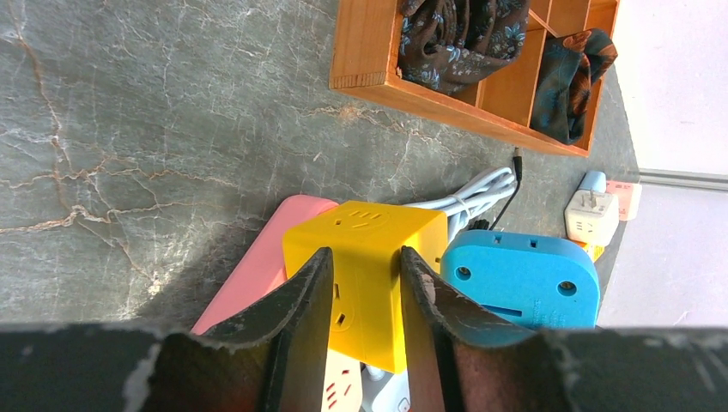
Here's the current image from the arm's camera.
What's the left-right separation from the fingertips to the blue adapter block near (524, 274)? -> Right: 0.057 meters
